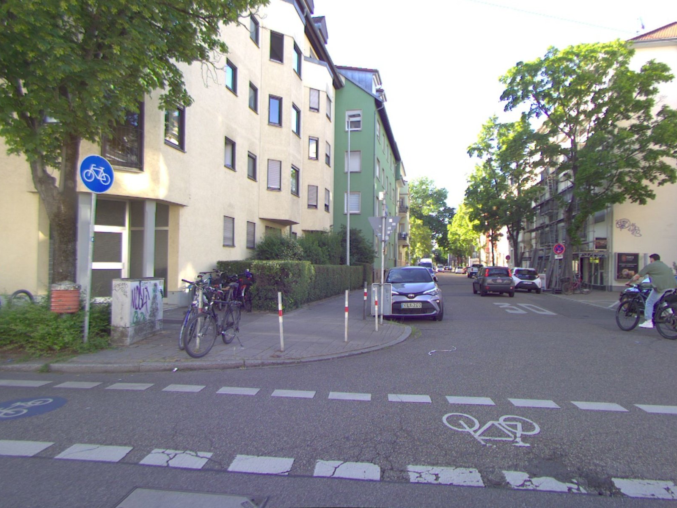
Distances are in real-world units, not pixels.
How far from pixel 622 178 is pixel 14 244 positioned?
25.8 meters

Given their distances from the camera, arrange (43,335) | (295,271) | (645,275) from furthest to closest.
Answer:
1. (295,271)
2. (645,275)
3. (43,335)

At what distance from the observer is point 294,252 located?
16885 millimetres

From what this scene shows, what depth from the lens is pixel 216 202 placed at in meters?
14.3

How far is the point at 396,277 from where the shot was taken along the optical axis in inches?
542

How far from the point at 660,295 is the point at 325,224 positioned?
1808 cm

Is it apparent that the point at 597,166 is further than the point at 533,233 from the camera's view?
No

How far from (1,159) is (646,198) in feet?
100

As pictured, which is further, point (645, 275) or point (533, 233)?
point (533, 233)

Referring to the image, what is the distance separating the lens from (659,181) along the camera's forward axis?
24893mm

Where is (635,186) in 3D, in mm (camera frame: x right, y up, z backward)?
(15697, 3458, -22017)

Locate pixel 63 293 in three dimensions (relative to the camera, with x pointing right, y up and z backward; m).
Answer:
(-4.33, -0.60, -6.55)

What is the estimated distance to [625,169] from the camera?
894 inches

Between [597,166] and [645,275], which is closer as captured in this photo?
[645,275]

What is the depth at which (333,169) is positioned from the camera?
31060mm

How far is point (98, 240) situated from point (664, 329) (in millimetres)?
14669

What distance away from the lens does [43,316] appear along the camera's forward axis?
6440mm

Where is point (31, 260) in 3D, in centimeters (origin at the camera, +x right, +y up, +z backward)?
(-749, -14, -1016)

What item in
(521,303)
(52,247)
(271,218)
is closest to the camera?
(52,247)

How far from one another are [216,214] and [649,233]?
82.6 ft

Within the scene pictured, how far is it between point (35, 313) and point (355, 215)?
25180 mm

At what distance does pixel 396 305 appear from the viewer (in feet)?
37.4

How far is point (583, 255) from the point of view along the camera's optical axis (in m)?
29.8
